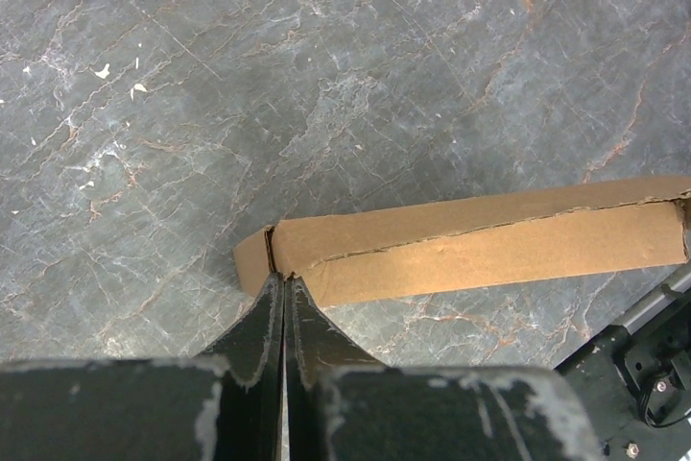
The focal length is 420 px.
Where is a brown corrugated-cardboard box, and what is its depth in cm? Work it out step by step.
Location: (596, 228)
Opposite edges: (460, 200), (470, 288)
Span in pixels = √((470 − 460)² + (288 − 200)²) = 89 px
Real span ≈ 3.6 cm
Depth = focal length × real span / span in pixels = 420 × 3.6 / 89 = 17.0 cm
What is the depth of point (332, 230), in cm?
15.2
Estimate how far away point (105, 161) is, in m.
0.27
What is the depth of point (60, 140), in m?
0.26
